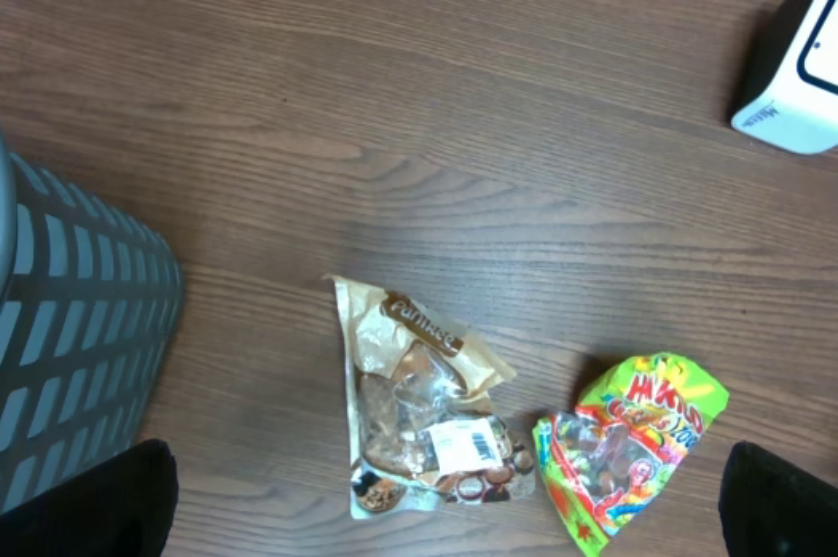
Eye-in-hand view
Input: Would you mind estimating how wide the packet at [610, 447] is, in centimeters? Answer in a sentence.
Output: I'd say 9.3 cm.
Input: Guess the length of the packet at [610, 447]. (in centimeters) Tell me briefly.
Output: Estimated 15.5 cm.
Input: Pick the nearer of the packet at [610, 447] and the grey slatted bin. Tell me briefly.
Output: Should be the grey slatted bin.
Input: The packet at [610, 447] and the grey slatted bin at [54, 276]: distance, in centimeters? Answer in a sentence.
Output: It comes to 37.0 cm.
